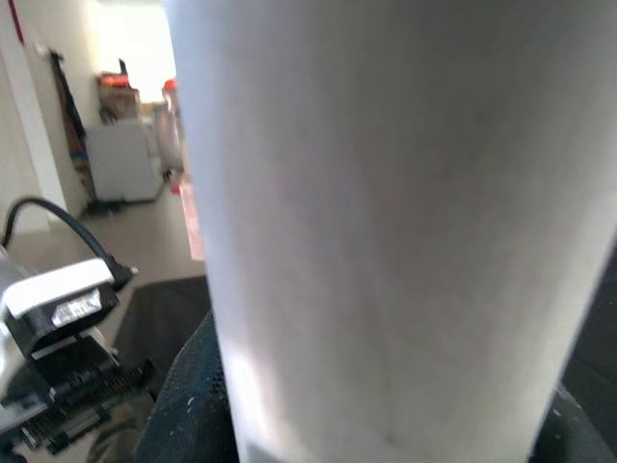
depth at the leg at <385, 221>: 4.8cm.
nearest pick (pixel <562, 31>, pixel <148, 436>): Pixel <562, 31>.
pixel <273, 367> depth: 6.0cm.
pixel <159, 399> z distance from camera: 6.4cm.
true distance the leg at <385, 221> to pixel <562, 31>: 2.6cm.
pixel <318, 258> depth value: 5.1cm.
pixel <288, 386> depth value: 6.0cm.
